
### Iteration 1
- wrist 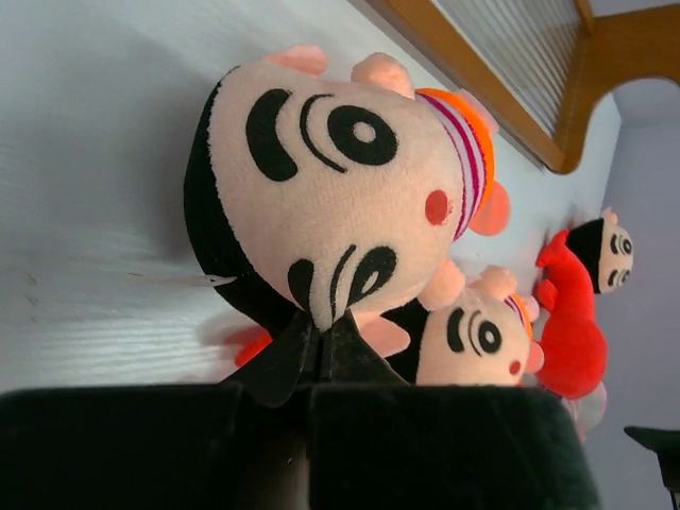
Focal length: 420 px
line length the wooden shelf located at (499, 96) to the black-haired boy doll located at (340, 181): 29.0 cm
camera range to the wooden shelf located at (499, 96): 34.6 cm
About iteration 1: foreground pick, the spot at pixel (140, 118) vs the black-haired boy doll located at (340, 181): the black-haired boy doll located at (340, 181)
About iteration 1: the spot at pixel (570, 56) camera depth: 50.5 cm

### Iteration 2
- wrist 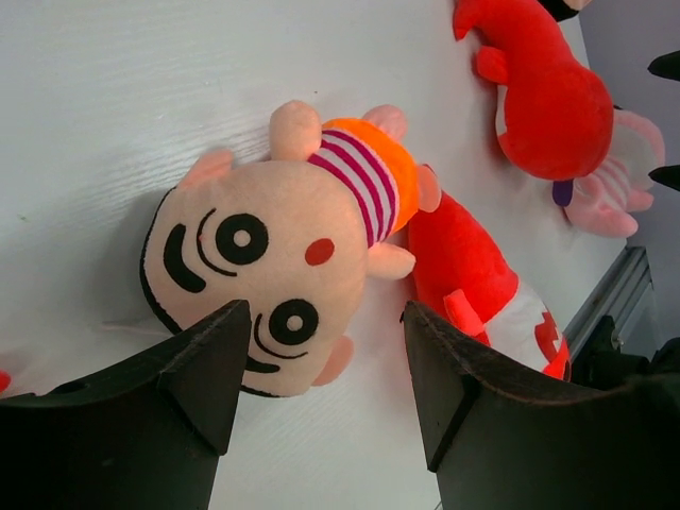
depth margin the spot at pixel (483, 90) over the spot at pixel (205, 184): 24.7 cm
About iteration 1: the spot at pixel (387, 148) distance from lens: 12.2 cm
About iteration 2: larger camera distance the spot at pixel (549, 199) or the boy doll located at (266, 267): the spot at pixel (549, 199)
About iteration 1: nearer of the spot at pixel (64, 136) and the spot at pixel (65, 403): the spot at pixel (65, 403)
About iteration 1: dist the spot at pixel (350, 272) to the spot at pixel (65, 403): 8.8 cm
